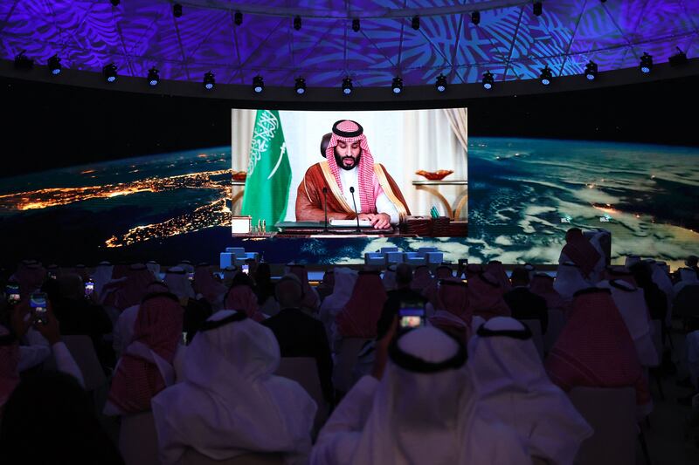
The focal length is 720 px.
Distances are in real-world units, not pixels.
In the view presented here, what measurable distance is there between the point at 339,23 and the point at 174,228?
5.64m

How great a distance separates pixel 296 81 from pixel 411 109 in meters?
2.73

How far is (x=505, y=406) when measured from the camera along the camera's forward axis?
2.60m

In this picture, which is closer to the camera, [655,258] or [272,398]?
[272,398]

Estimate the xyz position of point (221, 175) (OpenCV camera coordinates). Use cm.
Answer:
(-289, -128, 1631)

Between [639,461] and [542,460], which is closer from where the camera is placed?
[542,460]

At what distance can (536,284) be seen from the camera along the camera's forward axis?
23.2ft

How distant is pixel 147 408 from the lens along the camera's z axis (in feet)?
10.9

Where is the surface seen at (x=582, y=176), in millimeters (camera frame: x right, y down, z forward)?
(5152, -1237, 16000)

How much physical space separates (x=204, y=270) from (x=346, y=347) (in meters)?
3.16

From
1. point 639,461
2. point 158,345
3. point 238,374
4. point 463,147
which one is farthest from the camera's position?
point 463,147

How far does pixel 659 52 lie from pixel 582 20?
1.70 metres

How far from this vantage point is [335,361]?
5422 millimetres

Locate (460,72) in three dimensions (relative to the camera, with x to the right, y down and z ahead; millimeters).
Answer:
(2458, -3555, 16078)

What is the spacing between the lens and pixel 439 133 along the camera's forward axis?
15391 mm

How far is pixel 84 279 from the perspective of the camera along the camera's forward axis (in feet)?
29.4

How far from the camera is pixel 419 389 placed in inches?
63.5

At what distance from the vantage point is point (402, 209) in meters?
15.2

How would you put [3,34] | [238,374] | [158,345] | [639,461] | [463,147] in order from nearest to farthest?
[238,374] → [158,345] → [639,461] → [3,34] → [463,147]

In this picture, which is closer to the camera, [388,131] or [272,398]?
[272,398]

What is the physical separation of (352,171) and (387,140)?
1041mm

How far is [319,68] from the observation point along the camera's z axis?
15.9 metres

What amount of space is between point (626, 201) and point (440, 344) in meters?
15.0
